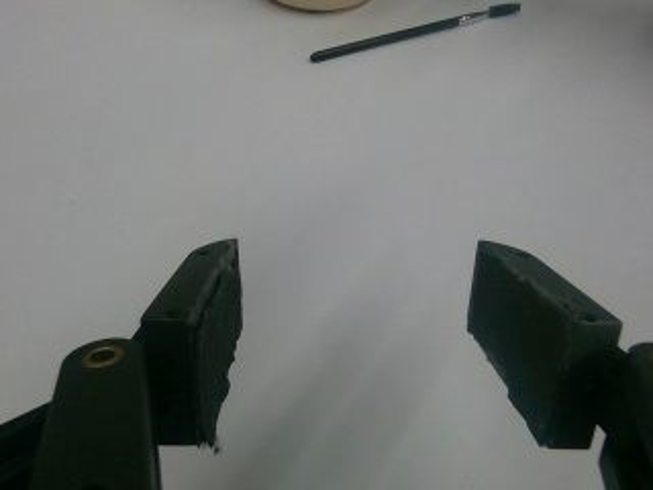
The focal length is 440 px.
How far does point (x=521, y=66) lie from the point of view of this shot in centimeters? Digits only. 29.9
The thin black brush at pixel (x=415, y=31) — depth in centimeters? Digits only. 30.7
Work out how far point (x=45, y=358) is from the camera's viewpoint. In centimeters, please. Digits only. 17.1
